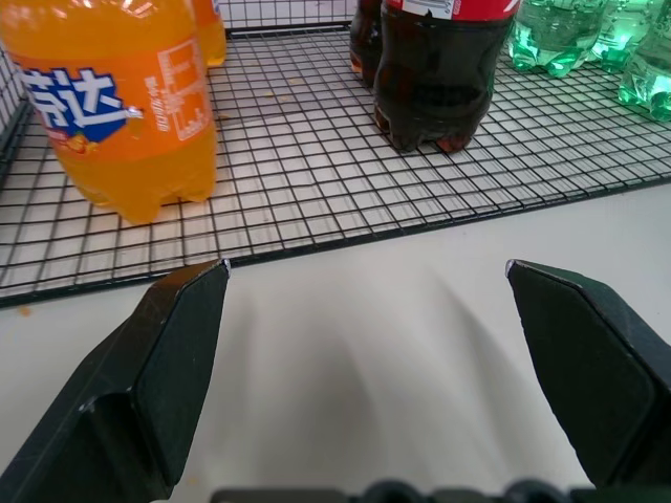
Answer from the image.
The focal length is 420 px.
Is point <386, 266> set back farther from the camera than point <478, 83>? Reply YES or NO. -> NO.
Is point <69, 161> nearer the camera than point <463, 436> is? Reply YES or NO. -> NO.
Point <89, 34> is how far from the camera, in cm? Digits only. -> 13.1
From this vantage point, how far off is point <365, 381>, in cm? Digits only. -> 13.8
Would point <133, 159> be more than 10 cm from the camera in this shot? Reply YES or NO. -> YES.
